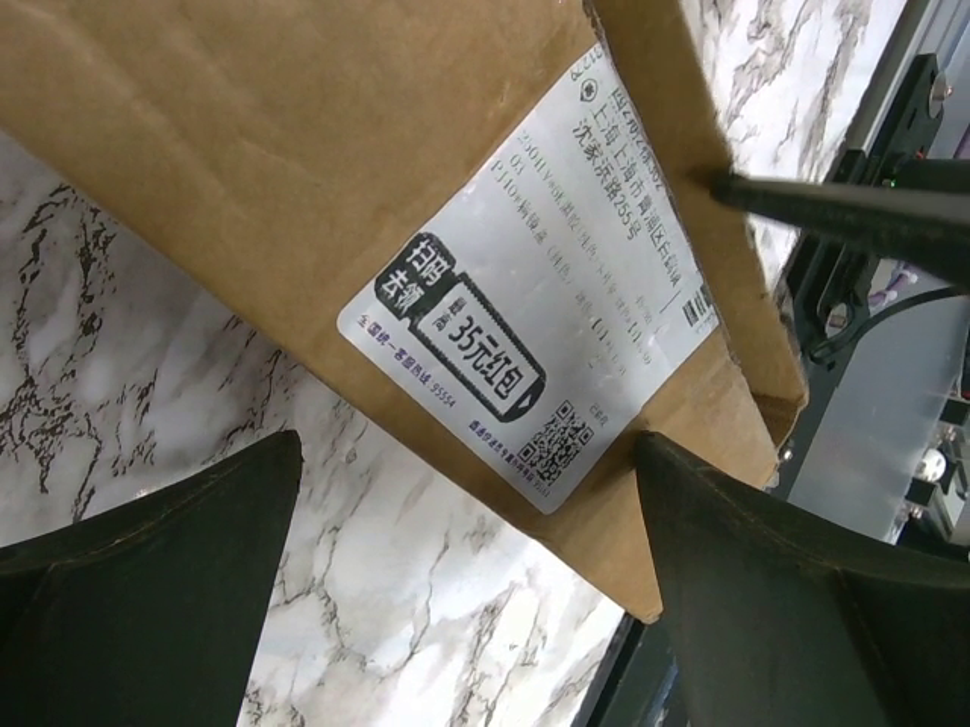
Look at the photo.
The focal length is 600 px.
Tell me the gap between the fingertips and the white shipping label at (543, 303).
0.057 meters
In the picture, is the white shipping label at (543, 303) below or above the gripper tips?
Above
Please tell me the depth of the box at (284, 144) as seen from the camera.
0.072 meters
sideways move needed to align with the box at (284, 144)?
Left by 0.019 meters
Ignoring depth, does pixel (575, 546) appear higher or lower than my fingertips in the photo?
Lower
